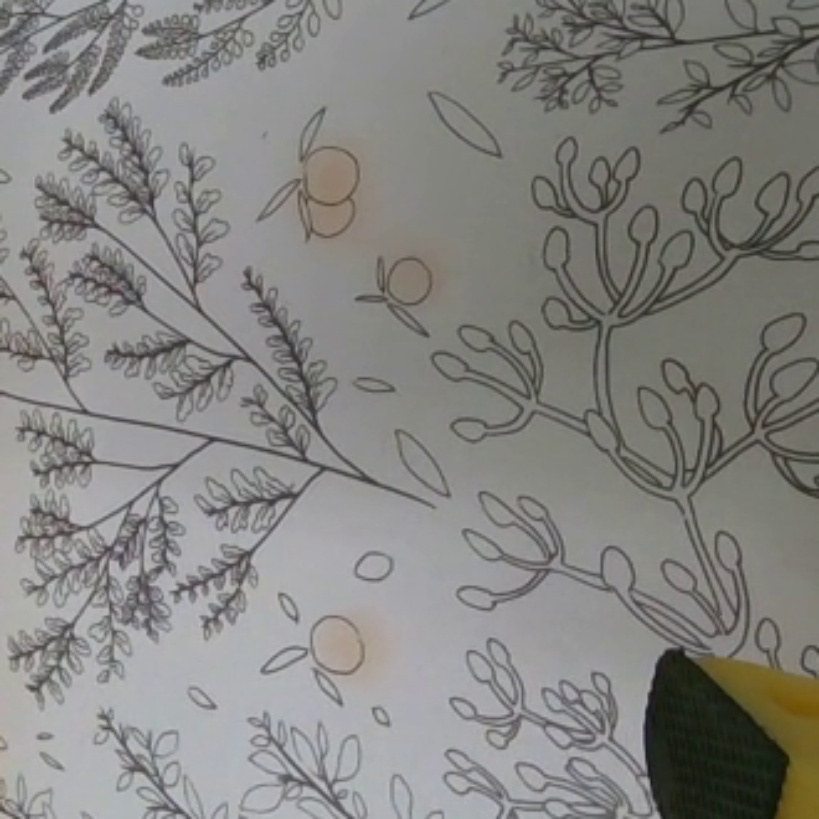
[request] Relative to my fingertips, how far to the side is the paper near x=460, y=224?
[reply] 0.019 metres to the right.
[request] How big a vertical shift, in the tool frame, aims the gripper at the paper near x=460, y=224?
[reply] 0.029 metres up.
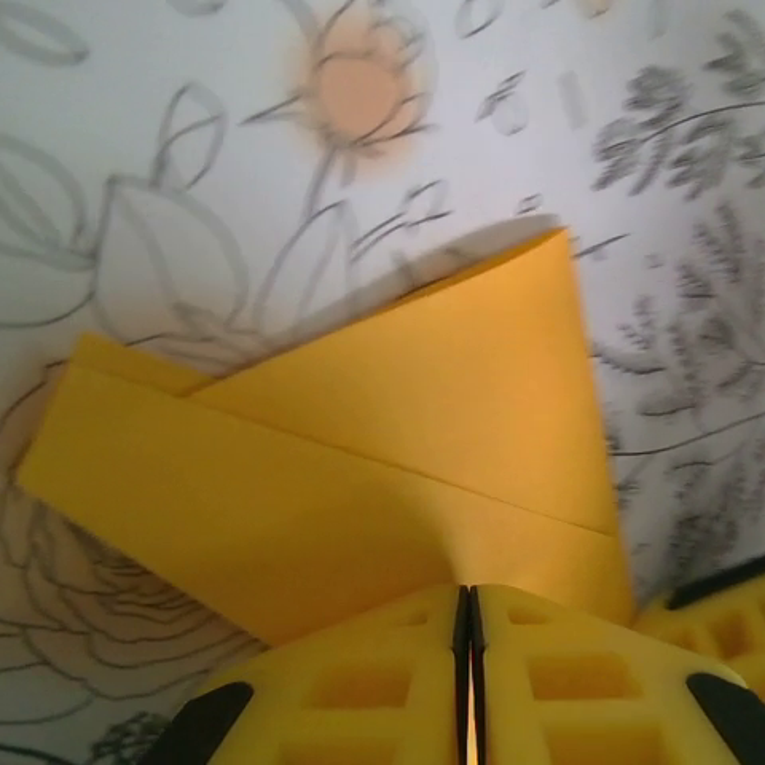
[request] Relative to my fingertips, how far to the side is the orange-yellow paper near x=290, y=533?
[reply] 0.022 metres to the left.
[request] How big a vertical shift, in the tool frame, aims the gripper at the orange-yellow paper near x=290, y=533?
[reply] 0.023 metres up.
